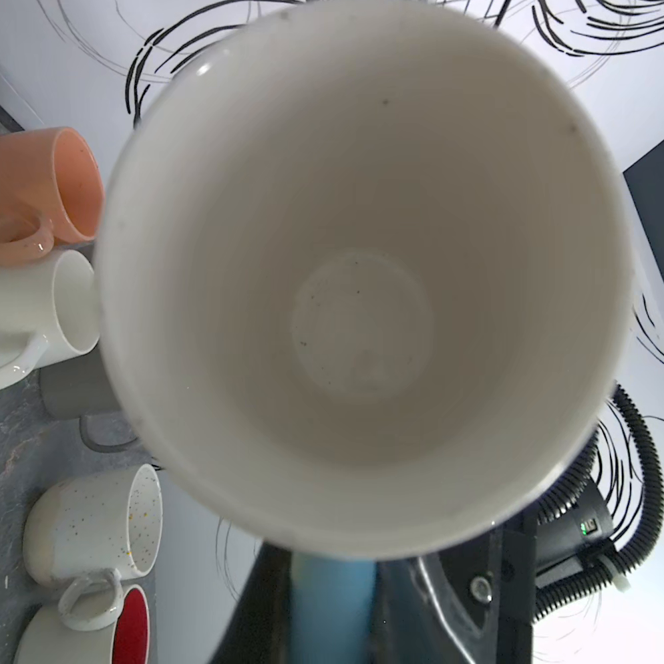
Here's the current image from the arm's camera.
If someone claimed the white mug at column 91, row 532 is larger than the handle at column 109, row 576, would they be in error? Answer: No.
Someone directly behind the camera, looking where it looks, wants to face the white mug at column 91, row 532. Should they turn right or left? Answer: Left.
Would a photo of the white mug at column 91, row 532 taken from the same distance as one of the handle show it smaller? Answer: No.
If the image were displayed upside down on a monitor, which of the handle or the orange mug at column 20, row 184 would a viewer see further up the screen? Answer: The handle.
